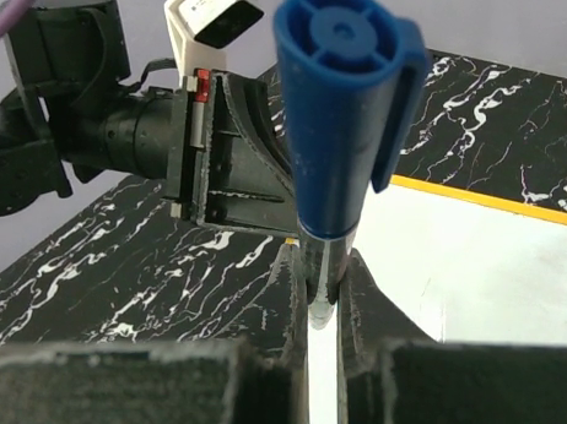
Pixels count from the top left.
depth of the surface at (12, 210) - 321 millimeters
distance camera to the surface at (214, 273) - 530 millimeters
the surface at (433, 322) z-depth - 259 millimeters
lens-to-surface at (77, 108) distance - 324 millimeters
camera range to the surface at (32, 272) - 643 millimeters
